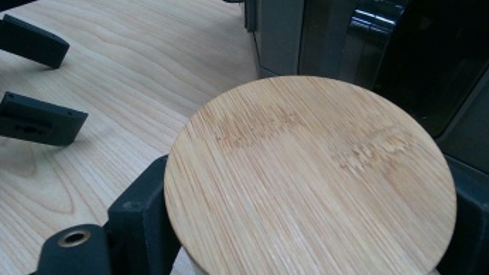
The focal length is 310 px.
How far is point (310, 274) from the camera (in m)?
0.048
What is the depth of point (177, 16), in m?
0.278
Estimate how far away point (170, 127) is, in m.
0.185
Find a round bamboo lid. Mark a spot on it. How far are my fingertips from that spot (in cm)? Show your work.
Where the fingertips would meet: pixel (292, 171), depth ≈ 11.2 cm
Round bamboo lid: pixel (311, 188), depth ≈ 5.9 cm
Ahead = object depth − fingertip depth = 5.9 − 11.2 = -5.3 cm
Right of the fingertips ≈ -0.1 cm
Down from the fingertips ≈ 0.0 cm
Distance = √(ahead² + right² + down²) = √((-5.3)² + (-0.1)² + 0.0²) = 5.3 cm
